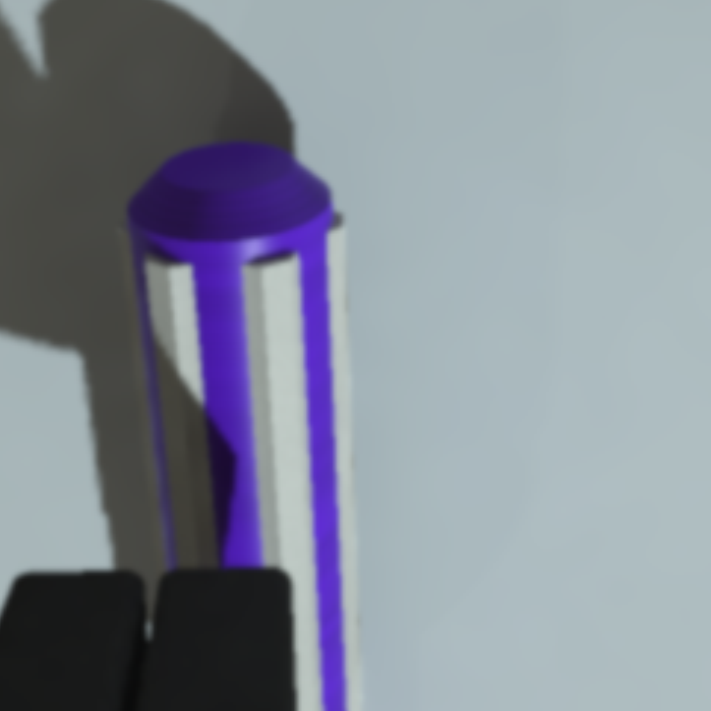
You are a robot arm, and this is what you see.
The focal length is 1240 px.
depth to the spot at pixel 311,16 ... 10 centimetres
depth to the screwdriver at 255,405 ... 10 centimetres
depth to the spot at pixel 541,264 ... 11 centimetres
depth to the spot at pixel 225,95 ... 11 centimetres
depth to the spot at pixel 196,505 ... 11 centimetres
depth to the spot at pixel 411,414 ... 12 centimetres
